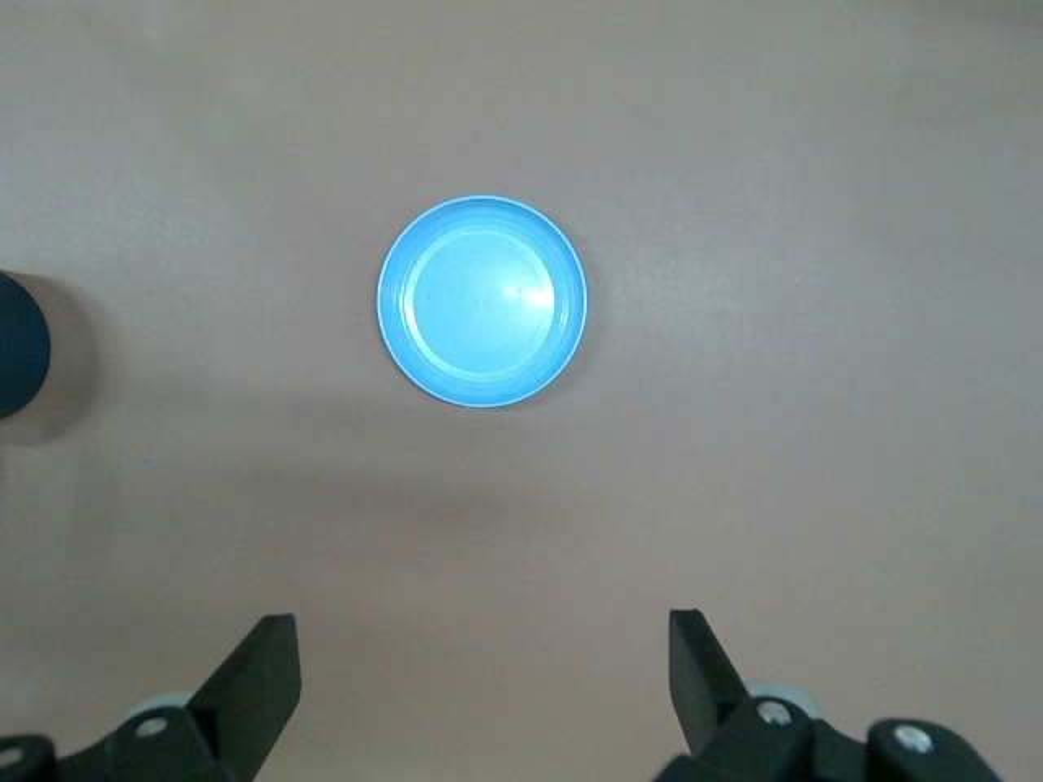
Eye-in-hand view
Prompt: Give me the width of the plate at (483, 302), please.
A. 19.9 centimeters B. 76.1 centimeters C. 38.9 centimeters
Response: A

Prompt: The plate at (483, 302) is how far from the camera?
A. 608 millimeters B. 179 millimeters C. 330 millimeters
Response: A

